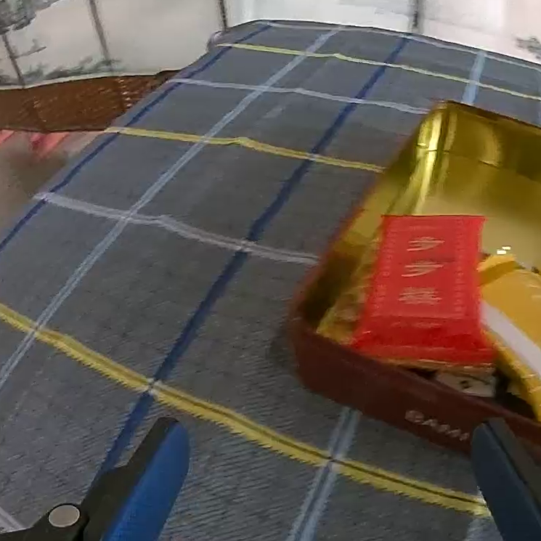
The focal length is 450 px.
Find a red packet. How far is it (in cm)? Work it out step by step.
Position in the image: (425, 280)
Endpoints: (362, 290), (480, 293)
Size in the image = √((480 − 362)² + (293 − 290)²) = 118 px
Physical size ≈ 5.5 cm
Distance = focal length × physical size ÷ size in the image = 450 × 5.5 ÷ 118 = 21.0 cm
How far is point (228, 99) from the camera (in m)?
0.416
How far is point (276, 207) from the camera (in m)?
0.308
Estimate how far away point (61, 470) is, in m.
0.192
